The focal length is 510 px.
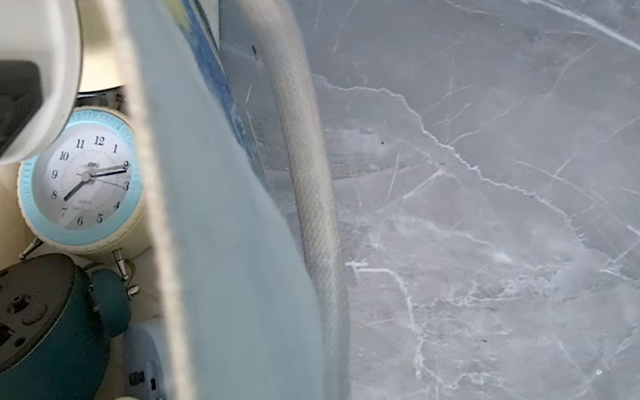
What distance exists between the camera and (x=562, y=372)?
33.3cm

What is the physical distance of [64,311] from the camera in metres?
0.263

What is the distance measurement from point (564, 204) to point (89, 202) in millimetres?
285

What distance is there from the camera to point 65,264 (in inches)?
11.15

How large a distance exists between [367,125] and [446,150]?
52 mm

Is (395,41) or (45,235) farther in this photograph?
(395,41)

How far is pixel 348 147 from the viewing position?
34.2cm

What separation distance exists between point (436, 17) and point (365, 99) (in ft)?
0.233

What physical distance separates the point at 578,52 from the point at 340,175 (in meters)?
0.168

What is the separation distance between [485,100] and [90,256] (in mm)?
264

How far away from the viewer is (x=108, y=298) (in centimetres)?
29.1

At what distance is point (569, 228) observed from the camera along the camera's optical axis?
1.118 feet

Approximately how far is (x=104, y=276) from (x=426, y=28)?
0.839 ft

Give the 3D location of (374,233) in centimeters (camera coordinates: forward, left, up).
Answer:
(33.8, -3.2, -1.9)

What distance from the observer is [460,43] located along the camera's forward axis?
35.0 centimetres

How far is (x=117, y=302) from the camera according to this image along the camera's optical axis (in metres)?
0.295

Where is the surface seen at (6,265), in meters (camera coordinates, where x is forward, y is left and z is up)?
(0.303, 0.200, -0.039)

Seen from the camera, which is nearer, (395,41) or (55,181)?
(55,181)

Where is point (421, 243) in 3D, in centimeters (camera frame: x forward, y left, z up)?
(33.8, -6.1, -2.4)

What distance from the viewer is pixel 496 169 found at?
343mm
